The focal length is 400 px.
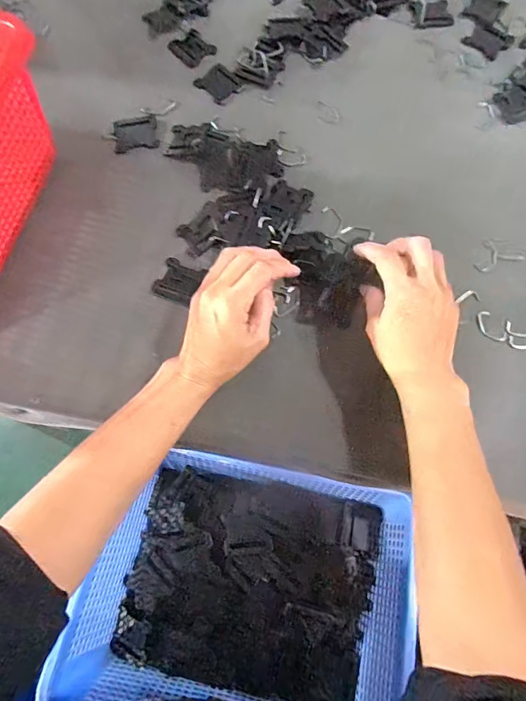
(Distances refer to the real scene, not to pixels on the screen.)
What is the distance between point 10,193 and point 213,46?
322mm

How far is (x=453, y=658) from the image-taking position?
0.257 m

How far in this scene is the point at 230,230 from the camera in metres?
0.408

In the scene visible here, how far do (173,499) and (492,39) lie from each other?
680 mm

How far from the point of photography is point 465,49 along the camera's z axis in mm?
513

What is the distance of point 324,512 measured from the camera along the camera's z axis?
427 mm

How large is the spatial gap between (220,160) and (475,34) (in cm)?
37.4

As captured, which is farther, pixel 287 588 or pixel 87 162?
pixel 87 162

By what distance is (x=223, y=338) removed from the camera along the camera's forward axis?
1.065 feet

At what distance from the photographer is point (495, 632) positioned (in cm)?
24.9

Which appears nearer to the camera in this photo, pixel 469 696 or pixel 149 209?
pixel 469 696

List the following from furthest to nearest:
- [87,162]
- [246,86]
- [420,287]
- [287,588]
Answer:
[246,86] > [87,162] > [287,588] > [420,287]

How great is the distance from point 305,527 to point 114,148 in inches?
18.39

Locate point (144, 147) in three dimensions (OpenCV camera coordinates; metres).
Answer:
(-0.137, -0.234, 0.468)

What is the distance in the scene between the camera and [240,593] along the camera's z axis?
16.13 inches

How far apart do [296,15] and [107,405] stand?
543 millimetres

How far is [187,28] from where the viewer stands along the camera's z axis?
1.734ft

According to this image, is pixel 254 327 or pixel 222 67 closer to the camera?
pixel 254 327

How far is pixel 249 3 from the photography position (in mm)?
544

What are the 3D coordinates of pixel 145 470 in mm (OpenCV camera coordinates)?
(-94, 97, 321)

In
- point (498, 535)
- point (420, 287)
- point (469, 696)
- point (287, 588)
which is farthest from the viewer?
point (287, 588)

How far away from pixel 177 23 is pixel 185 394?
503 mm

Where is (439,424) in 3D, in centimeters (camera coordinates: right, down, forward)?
(13.4, 5.6, 30.8)
